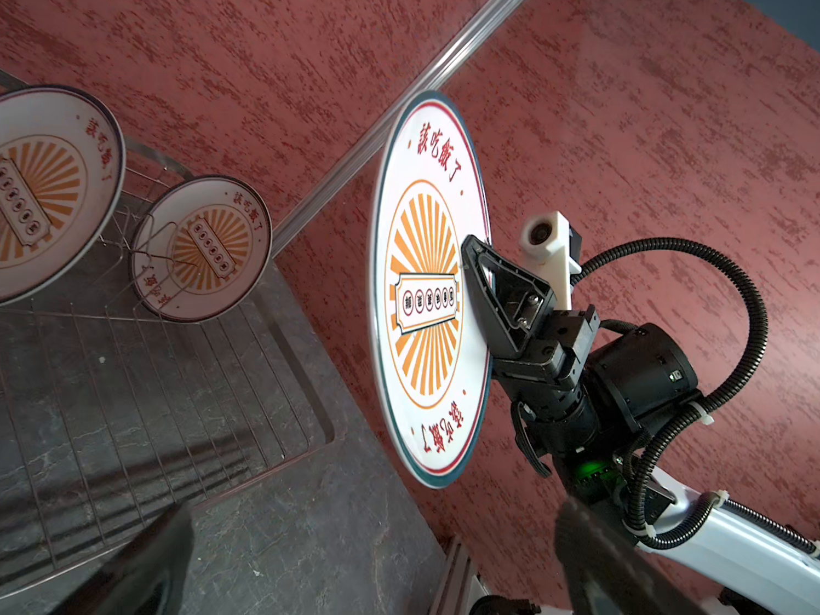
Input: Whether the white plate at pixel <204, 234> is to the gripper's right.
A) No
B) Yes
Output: A
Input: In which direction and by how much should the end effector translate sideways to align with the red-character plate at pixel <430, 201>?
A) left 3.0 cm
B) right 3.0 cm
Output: B
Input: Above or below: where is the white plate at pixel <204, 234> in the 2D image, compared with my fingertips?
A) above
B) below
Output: A
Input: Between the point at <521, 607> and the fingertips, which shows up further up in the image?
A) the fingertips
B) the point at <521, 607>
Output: A
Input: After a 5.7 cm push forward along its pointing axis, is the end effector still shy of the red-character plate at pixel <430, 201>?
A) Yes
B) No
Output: A
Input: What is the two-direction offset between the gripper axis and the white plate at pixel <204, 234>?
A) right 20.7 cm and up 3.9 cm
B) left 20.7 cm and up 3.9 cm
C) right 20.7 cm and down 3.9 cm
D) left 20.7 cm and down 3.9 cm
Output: D
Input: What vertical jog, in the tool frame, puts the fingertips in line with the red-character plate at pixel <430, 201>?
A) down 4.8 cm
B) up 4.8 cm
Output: B
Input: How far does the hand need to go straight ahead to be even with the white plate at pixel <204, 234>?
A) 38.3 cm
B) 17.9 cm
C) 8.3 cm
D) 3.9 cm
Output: A
